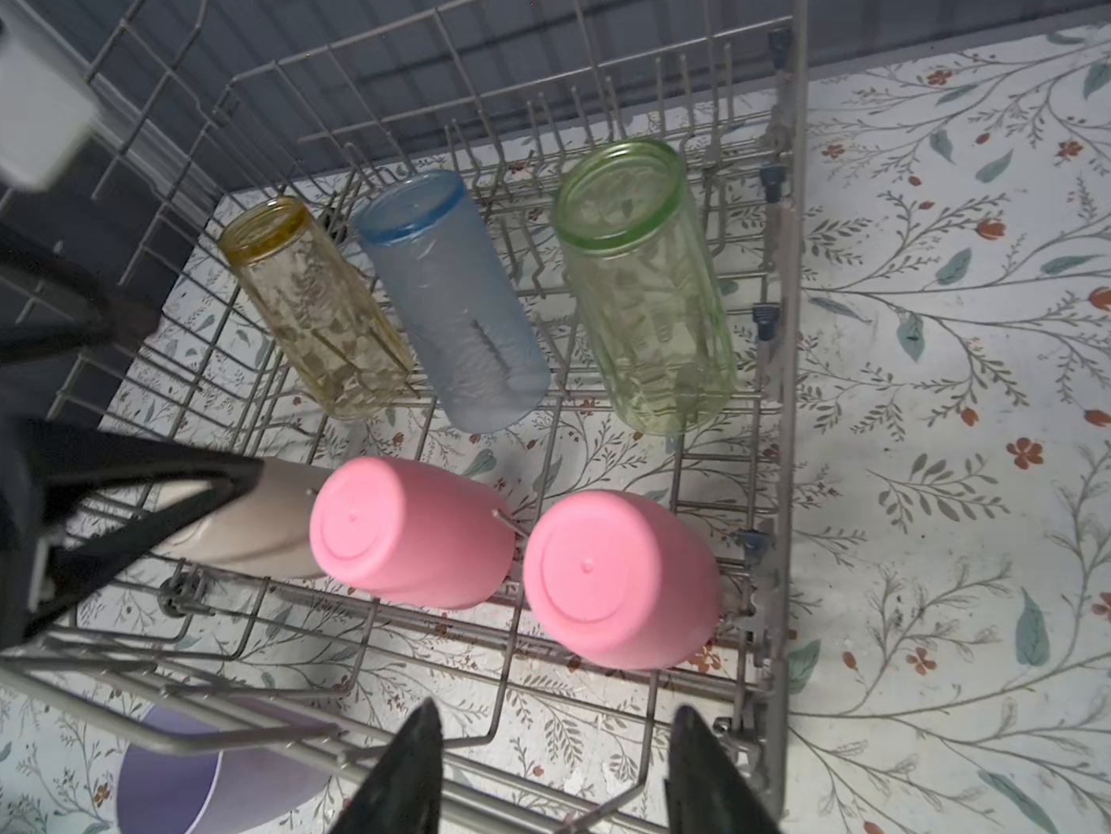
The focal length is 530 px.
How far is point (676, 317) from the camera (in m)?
0.25
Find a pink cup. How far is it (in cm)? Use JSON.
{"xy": [405, 533], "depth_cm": 24.9}
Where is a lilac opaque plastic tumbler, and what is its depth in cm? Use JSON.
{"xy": [238, 802], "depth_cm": 28.8}
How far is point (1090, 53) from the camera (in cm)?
37.2
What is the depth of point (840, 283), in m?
0.37
